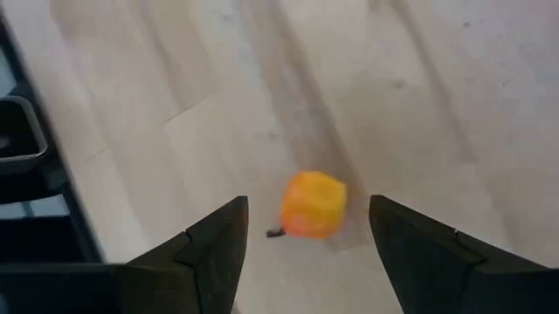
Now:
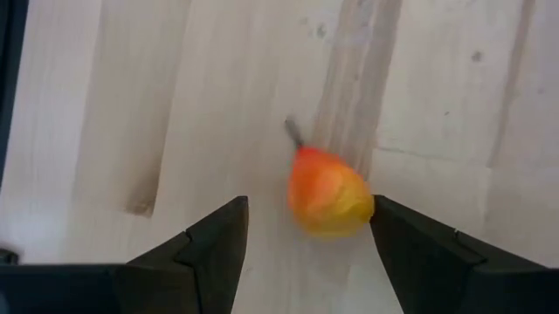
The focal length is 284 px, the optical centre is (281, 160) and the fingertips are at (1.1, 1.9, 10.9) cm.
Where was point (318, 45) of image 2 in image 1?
[278, 146]
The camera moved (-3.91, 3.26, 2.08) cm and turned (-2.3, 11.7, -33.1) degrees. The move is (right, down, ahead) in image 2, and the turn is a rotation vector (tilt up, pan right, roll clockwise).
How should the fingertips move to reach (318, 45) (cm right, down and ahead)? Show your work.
Same point in image 1: (278, 146)
Lens distortion: small
Without the rotation = (278, 146) rotated by (2.3, -11.7, 33.1) degrees = (234, 119)
Disparity in x = 234 - 318 = -84 px
Pixels from centre = 234 - 281 = -47 px
Depth = (focal length * move right - pixels from centre * move ahead) / disparity = (284 * (-3.91) - (-47) * 2.08) / (-84) = (-1110.44 - (-97.76)) / (-84) = -1012.68 / (-84) = 12.1 cm
Right of the camera = (x - centre x) * depth / focal length = (318 - 281) * 12.1 / 284 = 1.6 cm
Down from the camera = (y - centre y) * depth / focal length = (45 - 160) * 12.1 / 284 = -4.9 cm
From the fingertips = (right, down, depth) - fingertips = (1.6, -4.9, 12.1) - (1.1, 1.9, 10.9) = (0.5, -6.8, 1.2) cm
Between the fingers? no
